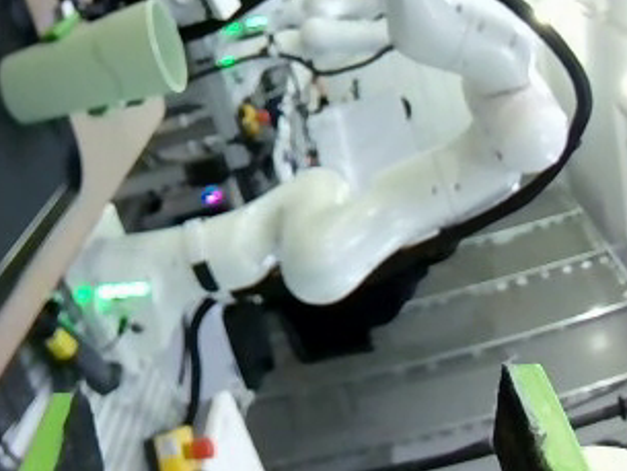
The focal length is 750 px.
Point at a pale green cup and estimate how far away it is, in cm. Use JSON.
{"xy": [122, 56], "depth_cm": 64.5}
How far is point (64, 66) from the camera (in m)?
0.661
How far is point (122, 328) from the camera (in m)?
1.067
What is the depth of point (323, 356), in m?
3.154
